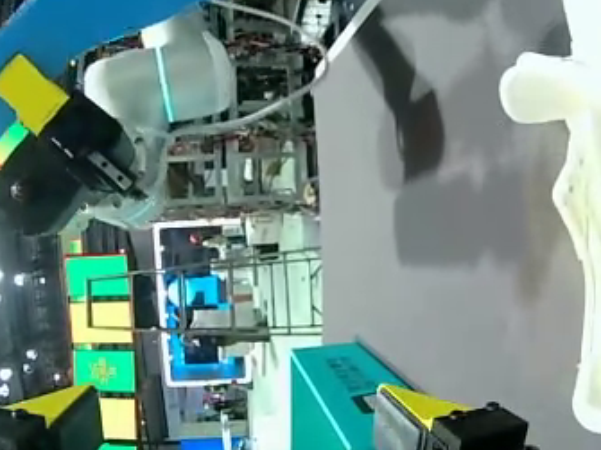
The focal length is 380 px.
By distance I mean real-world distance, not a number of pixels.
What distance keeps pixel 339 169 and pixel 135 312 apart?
209.3 centimetres

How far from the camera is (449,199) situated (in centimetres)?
43.4

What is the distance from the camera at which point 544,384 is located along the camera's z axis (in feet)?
0.879

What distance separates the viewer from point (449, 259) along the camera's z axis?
43.6 centimetres

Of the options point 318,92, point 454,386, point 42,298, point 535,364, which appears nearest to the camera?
point 535,364

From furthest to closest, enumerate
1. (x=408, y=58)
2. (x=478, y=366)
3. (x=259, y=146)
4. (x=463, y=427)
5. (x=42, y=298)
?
(x=42, y=298), (x=259, y=146), (x=408, y=58), (x=478, y=366), (x=463, y=427)

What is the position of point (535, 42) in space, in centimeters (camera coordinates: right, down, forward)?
(21.5, -16.6, 26.4)

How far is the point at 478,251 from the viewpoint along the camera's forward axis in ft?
1.257

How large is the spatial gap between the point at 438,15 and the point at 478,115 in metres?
0.151

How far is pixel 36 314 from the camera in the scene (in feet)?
16.814

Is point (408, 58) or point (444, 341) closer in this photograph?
point (444, 341)

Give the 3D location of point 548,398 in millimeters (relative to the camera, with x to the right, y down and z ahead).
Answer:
(228, 147, 260)

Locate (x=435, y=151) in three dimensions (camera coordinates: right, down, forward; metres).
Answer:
(0.172, -0.095, 0.458)

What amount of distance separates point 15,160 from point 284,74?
2.620 meters

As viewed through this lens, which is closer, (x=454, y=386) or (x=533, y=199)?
(x=533, y=199)

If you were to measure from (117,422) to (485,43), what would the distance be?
7174 mm

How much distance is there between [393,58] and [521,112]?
464 millimetres

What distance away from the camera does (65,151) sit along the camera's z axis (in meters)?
0.212

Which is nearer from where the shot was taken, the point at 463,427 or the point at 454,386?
the point at 463,427

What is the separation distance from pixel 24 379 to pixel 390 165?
6534 millimetres

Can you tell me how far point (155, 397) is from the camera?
19.412 feet

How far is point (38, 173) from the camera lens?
217 mm

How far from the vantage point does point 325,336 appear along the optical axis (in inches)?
37.65
